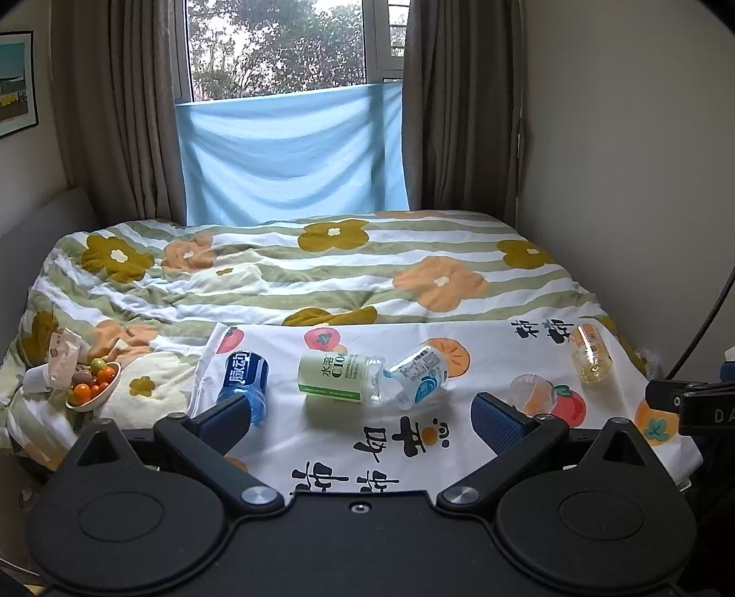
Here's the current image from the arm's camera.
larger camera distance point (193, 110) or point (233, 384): Point (193, 110).
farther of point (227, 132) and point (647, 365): Point (227, 132).
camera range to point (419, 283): 100.8 cm.
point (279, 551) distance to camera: 4.7 cm.
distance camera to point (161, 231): 133.6 cm.
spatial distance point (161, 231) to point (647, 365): 192.7 cm.
